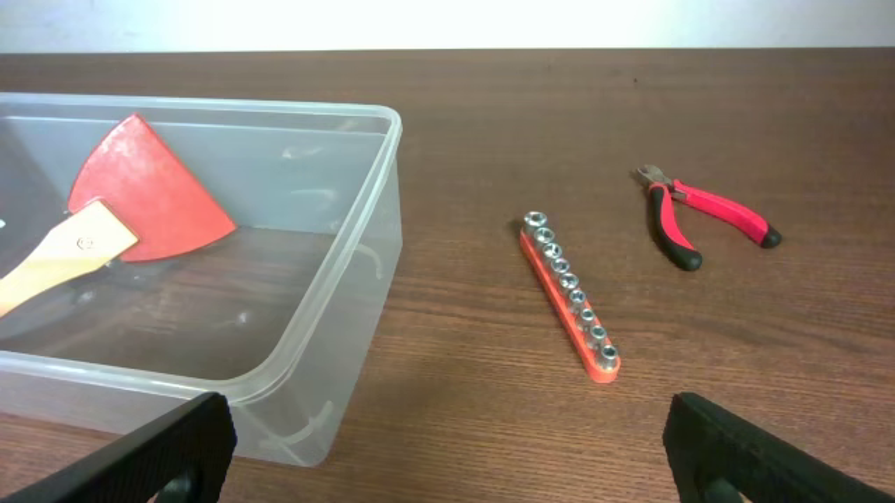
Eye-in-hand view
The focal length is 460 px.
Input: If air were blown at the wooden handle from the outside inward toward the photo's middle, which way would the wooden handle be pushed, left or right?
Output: right
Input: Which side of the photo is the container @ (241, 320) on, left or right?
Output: left
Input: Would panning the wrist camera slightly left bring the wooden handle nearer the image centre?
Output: yes
